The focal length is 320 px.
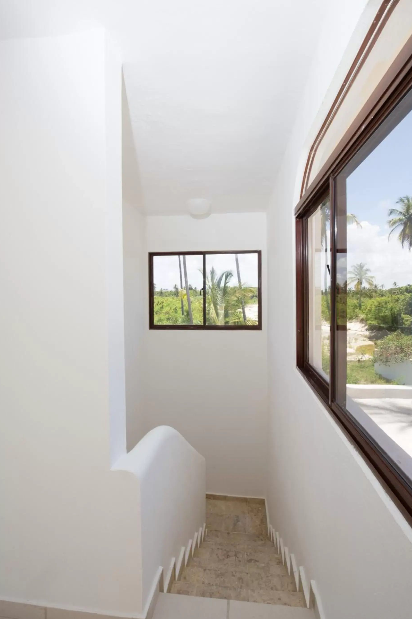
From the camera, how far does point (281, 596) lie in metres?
1.71

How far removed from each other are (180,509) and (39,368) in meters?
1.32

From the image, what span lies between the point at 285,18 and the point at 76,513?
220 cm

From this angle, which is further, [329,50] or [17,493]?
[17,493]

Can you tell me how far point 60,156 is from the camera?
52.6 inches

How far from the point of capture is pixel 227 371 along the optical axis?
408cm

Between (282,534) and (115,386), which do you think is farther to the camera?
(282,534)

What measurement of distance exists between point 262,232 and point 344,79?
109 inches

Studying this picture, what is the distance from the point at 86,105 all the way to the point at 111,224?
492 mm

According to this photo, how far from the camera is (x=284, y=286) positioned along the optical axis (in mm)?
2535

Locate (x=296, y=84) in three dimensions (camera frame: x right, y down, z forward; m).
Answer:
(0.46, -1.14, 1.59)

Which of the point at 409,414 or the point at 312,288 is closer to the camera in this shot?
the point at 409,414

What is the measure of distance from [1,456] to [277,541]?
8.25 feet

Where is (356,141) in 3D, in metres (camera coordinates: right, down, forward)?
(0.50, -0.56, 1.05)

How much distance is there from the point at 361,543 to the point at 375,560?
95 millimetres

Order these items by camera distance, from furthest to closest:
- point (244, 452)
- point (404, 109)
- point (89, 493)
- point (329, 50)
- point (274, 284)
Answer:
point (244, 452) → point (274, 284) → point (89, 493) → point (329, 50) → point (404, 109)

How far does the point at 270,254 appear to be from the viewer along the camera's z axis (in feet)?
11.3

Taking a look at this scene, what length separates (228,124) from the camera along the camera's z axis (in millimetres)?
1976

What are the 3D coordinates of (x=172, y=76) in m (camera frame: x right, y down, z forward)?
(-0.17, -1.16, 1.55)

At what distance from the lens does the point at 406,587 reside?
0.74 meters

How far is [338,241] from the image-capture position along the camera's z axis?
4.39ft

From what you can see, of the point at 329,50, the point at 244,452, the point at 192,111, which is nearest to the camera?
the point at 329,50

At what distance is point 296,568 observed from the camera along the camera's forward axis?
1.96m
